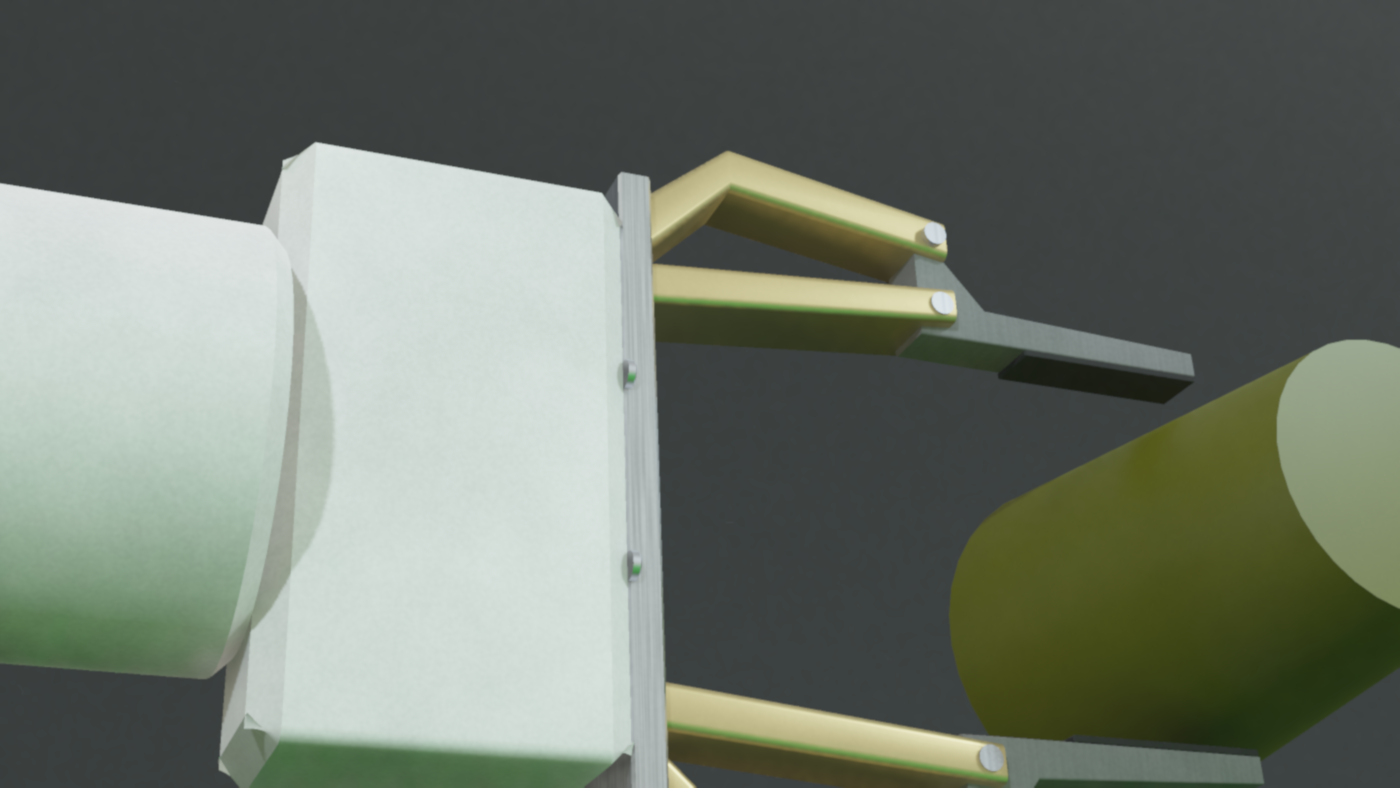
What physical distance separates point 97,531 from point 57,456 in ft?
0.04

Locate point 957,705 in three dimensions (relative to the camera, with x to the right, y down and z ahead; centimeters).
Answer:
(12.0, 14.5, 89.1)

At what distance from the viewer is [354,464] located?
289mm

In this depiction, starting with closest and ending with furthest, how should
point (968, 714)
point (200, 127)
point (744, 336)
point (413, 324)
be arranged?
point (413, 324)
point (744, 336)
point (968, 714)
point (200, 127)

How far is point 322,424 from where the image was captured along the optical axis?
11.40 inches

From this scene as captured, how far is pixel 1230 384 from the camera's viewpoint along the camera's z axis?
1285 millimetres

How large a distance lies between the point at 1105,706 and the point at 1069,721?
1.0 centimetres

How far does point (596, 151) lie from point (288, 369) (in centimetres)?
97.8

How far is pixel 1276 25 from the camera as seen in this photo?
2083mm

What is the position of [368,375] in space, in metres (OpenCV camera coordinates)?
(-0.051, -0.003, 0.296)

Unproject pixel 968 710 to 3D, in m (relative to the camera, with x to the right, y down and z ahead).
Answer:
(0.125, 0.147, 0.891)

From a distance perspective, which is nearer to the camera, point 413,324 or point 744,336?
point 413,324

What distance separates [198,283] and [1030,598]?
17.5cm

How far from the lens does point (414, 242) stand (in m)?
0.31

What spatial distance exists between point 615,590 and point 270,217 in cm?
8.6

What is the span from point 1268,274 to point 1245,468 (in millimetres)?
1205

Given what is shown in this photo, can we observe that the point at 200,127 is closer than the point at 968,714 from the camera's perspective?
No

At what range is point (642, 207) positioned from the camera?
13.17 inches

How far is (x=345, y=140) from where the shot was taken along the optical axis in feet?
3.71

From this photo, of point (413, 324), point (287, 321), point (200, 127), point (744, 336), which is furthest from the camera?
point (200, 127)

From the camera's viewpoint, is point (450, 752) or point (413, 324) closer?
point (450, 752)

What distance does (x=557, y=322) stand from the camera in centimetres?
31.3

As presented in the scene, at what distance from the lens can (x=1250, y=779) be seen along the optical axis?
33.8cm
